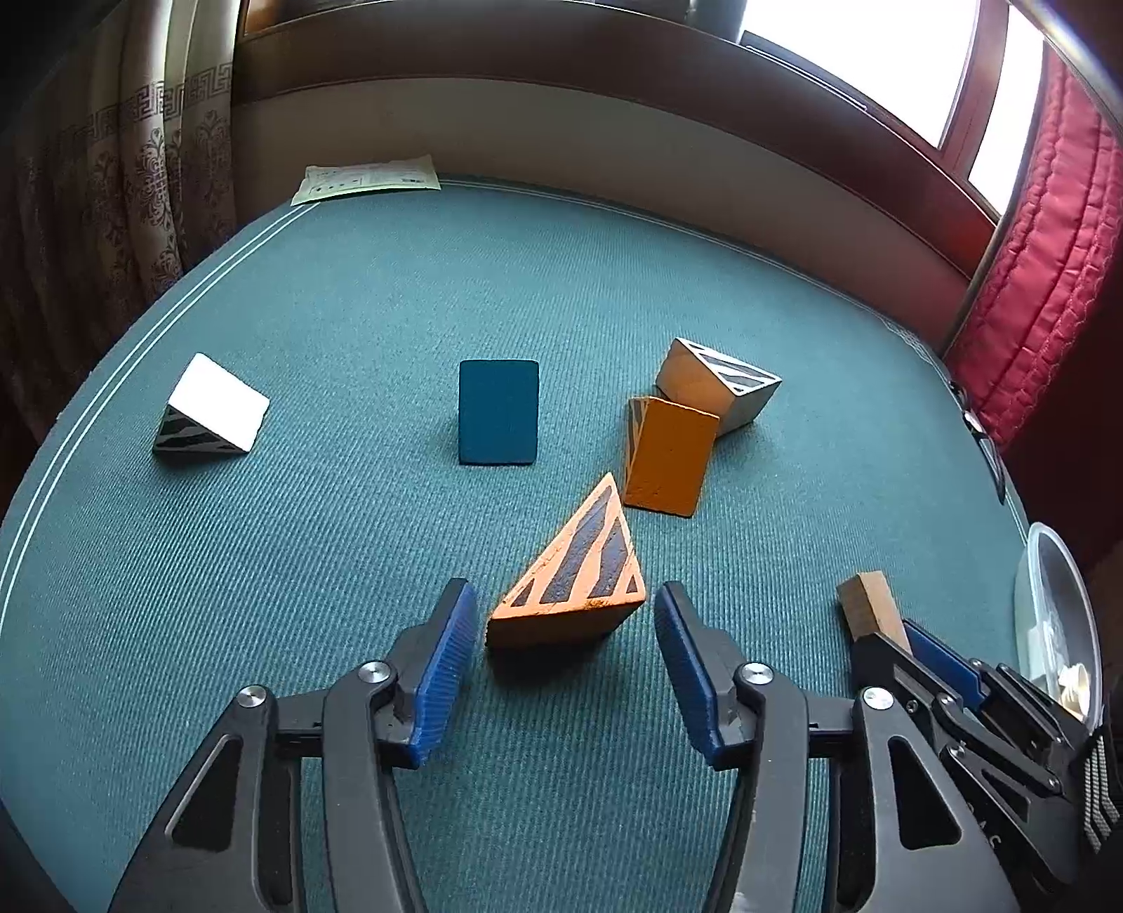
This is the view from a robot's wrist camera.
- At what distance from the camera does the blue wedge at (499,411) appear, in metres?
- 0.157 m
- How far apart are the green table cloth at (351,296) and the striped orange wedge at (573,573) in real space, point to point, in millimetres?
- 203 mm
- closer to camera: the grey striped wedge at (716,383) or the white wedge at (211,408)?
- the white wedge
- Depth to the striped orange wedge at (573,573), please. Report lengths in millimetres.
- 109 mm
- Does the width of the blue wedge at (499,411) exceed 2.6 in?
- no
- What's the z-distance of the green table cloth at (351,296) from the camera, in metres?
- 0.210 m
